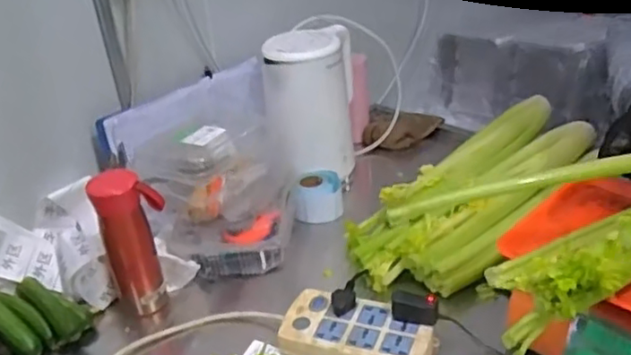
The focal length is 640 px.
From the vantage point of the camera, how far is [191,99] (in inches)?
39.40

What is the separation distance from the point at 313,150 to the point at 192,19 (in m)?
0.28

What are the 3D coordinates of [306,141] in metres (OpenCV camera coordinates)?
(-0.015, -0.059, 1.037)

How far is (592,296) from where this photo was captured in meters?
0.61

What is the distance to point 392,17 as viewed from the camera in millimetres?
1318

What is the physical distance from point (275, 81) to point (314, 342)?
432mm

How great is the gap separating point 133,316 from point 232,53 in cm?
44.2

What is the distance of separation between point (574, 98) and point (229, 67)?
681 millimetres

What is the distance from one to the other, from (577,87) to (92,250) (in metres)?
0.94

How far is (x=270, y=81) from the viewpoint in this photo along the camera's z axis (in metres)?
1.02

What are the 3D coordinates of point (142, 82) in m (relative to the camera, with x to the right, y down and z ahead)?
(-0.253, -0.138, 0.938)

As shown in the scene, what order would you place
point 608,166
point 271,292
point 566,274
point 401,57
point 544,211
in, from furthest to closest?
point 401,57 → point 271,292 → point 544,211 → point 608,166 → point 566,274

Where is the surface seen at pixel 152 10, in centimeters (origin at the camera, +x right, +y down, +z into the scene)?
(-23.1, -23.8, 91.4)

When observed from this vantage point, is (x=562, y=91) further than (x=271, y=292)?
Yes

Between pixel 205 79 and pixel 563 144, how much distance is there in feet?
1.92

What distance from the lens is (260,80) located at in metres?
1.08

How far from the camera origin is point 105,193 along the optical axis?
30.53 inches

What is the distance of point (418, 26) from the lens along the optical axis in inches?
53.05

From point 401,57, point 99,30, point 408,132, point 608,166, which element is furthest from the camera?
point 401,57

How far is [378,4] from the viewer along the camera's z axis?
1.30m

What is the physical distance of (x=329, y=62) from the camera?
0.98 metres

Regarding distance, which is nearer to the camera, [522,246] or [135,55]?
[522,246]

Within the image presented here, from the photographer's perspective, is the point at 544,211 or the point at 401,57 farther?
the point at 401,57
